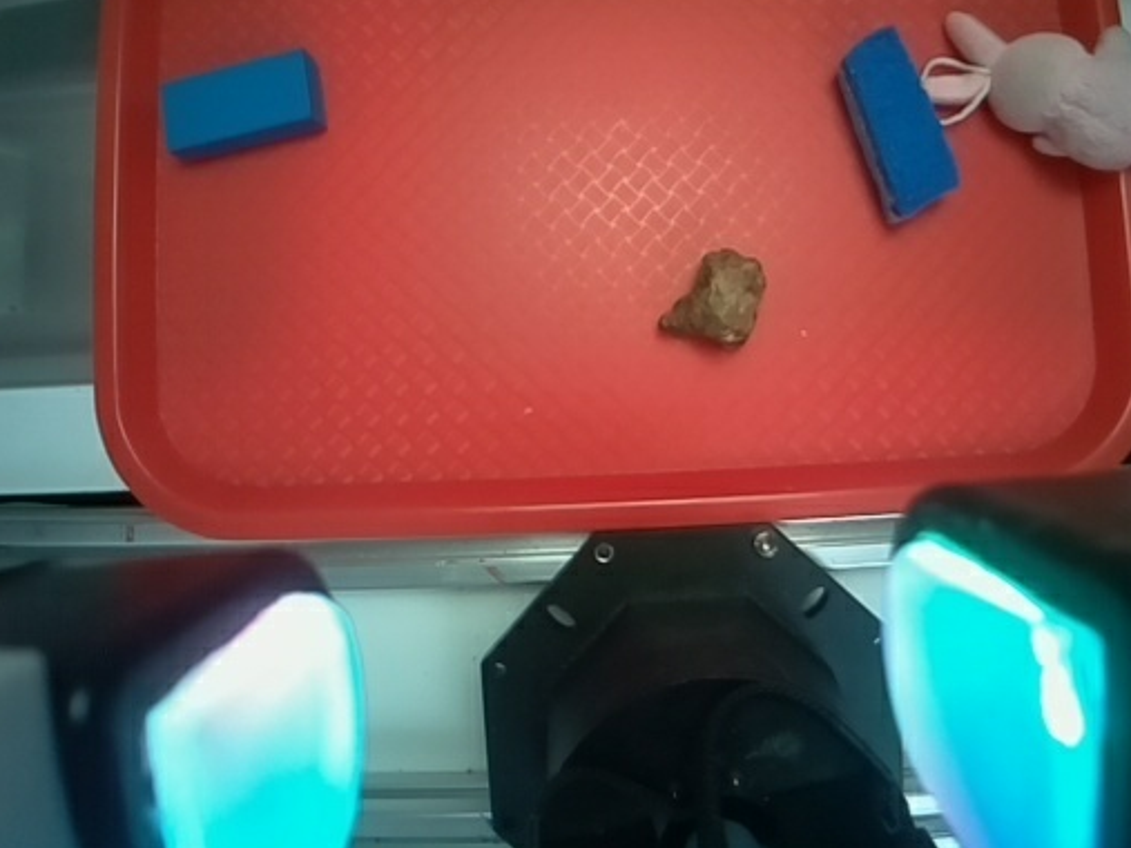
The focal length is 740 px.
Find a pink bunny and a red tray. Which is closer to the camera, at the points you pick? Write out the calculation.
Pink bunny: pixel (1100, 108), depth ≈ 27.9 cm
Red tray: pixel (581, 12), depth ≈ 30.8 cm
Depths: 27.9 < 30.8
Answer: pink bunny
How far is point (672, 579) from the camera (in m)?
0.277
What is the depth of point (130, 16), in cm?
29.2
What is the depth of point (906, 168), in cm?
28.9
